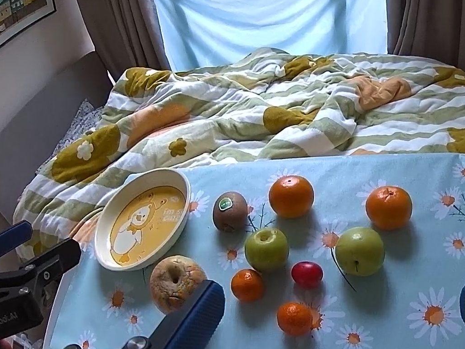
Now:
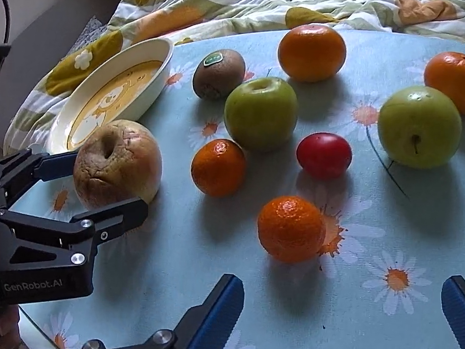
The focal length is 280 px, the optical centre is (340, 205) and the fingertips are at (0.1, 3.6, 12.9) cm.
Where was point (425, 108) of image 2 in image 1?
[358, 247]
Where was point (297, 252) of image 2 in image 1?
[300, 330]
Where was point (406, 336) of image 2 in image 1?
out of view
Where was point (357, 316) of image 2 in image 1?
out of view
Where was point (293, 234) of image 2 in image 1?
[296, 322]
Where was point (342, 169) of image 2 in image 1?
[318, 281]
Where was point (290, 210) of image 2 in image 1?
[293, 311]
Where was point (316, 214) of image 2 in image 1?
[307, 309]
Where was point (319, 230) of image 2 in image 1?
[309, 317]
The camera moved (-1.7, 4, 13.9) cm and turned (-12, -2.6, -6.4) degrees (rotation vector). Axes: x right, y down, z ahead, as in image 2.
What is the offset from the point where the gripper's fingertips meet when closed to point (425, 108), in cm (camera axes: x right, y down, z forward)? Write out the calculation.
In image 1: (358, 247)
Lens distortion: too large to triangulate
Depth ≈ 14.9 cm
Right of the camera ≈ 4.9 cm
Down from the camera ≈ -5.6 cm
Offset = (right, down, depth) - fingertips = (4.9, -5.6, 14.9) - (0.1, 3.6, 12.9) = (4.8, -9.2, 2.0) cm
Would the fingertips close on that exact spot? no
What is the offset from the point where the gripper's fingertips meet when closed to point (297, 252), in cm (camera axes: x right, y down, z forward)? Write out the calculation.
In image 1: (300, 330)
Lens distortion: too large to triangulate
Depth ≈ 13.7 cm
Right of the camera = (x - centre x) * depth / focal length = (297 - 340) * 13.7 / 280 = -2.1 cm
Down from the camera = (y - centre y) * depth / focal length = (252 - 205) * 13.7 / 280 = 2.3 cm
Offset = (right, down, depth) - fingertips = (-2.1, 2.3, 13.7) - (0.1, 3.6, 12.9) = (-2.2, -1.3, 0.8) cm
Would the fingertips close on that exact spot? maybe
